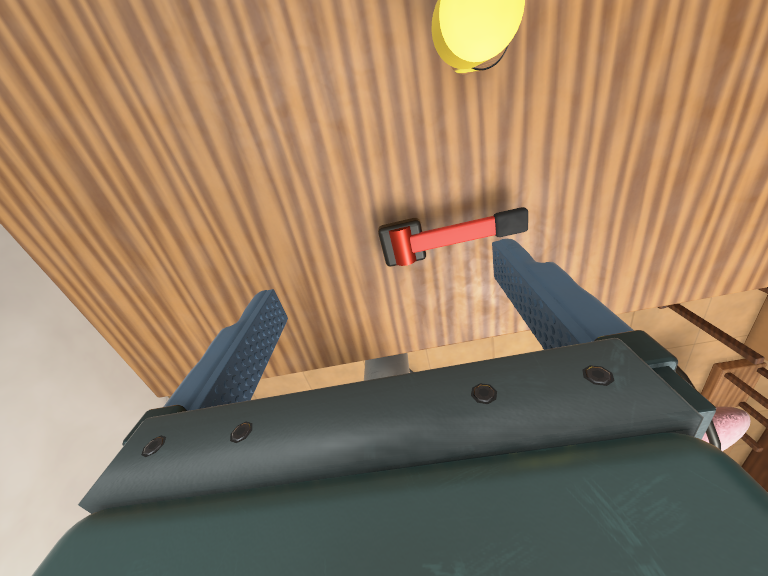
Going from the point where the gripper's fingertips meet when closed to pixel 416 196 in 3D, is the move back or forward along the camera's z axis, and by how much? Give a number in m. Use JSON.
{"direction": "forward", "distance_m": 0.331}

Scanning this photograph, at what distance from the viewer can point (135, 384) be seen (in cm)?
158.7

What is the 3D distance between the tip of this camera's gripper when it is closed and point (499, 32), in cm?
27.8

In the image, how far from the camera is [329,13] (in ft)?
1.218

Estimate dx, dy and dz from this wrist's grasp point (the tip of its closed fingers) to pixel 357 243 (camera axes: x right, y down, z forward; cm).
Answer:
(-4.6, -7.6, 37.1)

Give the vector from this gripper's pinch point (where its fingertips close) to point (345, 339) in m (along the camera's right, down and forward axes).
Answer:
(-0.081, 0.112, 0.479)

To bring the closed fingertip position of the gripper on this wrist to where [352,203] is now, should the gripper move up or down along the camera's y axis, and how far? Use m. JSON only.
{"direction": "up", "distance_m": 0.136}

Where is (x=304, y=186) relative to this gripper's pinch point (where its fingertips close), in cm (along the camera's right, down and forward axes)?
(-12.7, -16.0, 32.2)

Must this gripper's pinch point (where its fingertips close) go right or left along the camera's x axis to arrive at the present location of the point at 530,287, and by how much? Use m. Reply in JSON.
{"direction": "right", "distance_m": 0.052}

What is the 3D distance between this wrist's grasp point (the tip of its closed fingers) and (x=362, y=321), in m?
0.463

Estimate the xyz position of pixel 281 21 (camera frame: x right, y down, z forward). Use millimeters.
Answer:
(-129, -336, 375)

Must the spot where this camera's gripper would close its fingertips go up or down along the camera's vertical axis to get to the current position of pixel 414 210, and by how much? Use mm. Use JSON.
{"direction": "up", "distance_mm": 127}

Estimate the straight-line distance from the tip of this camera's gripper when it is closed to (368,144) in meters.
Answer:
0.362

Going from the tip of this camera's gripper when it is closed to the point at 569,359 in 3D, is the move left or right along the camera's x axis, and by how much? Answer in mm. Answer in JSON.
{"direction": "right", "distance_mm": 37}

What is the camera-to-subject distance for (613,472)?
0.041 meters

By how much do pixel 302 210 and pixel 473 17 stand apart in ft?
1.096

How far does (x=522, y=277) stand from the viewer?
111mm

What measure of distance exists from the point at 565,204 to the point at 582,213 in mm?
37

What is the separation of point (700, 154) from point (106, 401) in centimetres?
220.2

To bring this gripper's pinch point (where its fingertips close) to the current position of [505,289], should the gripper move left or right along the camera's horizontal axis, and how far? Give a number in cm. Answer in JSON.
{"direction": "right", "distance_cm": 5.6}
